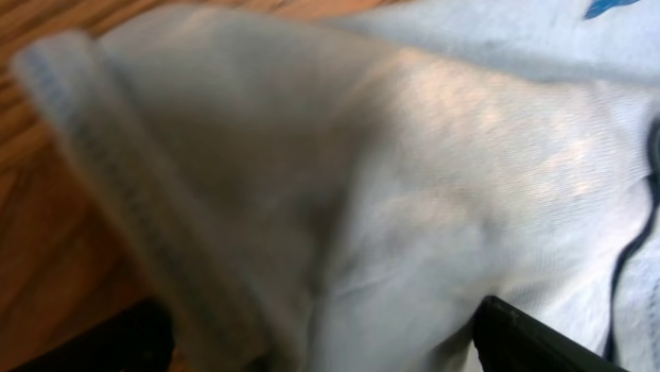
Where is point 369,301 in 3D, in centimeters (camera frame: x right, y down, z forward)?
(1.0, 2.8, 8.4)

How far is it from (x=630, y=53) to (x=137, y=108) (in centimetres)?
13.7

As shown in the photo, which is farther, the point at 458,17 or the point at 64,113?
the point at 458,17

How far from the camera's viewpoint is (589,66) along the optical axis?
0.100 metres

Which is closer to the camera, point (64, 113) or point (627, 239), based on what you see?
point (64, 113)

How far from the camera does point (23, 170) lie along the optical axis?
0.278ft

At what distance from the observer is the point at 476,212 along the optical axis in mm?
78

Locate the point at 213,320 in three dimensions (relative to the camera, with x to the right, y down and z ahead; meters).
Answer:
(-0.027, 0.031, 0.079)

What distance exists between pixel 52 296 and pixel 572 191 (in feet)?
0.444

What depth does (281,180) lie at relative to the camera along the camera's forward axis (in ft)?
0.272

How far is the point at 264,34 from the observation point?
8.0cm

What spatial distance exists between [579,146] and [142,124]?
102 mm

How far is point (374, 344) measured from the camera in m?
0.087

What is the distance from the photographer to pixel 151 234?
0.250ft

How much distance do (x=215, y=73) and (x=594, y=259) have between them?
0.109 meters

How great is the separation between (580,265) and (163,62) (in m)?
0.117

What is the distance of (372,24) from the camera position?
0.091 m

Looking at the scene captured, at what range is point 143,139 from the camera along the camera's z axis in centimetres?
7.7

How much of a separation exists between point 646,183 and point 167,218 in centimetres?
12.5

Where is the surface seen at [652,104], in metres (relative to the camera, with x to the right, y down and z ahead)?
(0.090, -0.023, 0.095)
